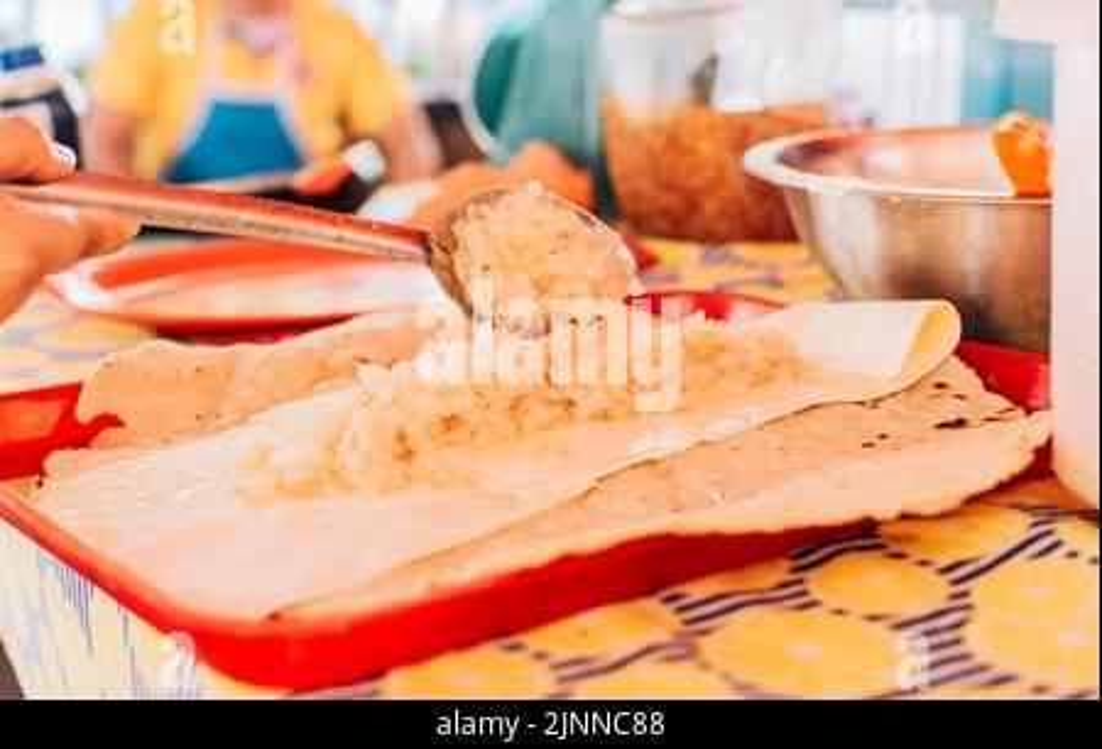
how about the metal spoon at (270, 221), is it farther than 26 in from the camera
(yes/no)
yes
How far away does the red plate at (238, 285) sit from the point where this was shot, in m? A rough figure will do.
I'd say 1.27 m.
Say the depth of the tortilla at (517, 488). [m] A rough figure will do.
Roughly 0.89 m.
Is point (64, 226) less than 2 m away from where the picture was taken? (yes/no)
yes
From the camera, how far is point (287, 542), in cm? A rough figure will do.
It's about 85 cm away.
